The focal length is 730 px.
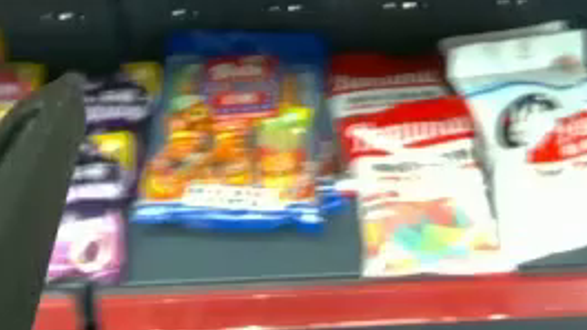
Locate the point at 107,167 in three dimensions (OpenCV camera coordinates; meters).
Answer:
(-0.171, 0.003, 0.671)

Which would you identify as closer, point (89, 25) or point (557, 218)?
point (557, 218)

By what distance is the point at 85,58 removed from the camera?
783 mm

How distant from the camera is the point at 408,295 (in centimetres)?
61.2

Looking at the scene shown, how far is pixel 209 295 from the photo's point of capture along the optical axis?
60.6cm

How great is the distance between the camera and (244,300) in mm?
609

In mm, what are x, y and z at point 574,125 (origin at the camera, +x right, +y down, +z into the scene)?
(256, -36, 656)

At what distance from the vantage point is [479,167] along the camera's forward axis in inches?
25.90

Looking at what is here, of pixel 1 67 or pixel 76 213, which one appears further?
pixel 1 67

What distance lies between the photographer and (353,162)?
649 mm

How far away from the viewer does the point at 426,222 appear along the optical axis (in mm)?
623

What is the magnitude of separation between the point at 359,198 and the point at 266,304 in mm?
122

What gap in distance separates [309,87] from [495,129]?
0.596 ft

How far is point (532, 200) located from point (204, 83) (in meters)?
0.32

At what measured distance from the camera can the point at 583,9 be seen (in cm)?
76.4

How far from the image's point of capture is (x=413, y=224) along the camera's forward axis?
62.3cm

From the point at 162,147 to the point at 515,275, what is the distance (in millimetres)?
327

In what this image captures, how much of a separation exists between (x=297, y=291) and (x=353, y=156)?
0.13 meters

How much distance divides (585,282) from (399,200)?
172 millimetres

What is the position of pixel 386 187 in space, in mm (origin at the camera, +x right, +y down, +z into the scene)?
(80, 20, 632)
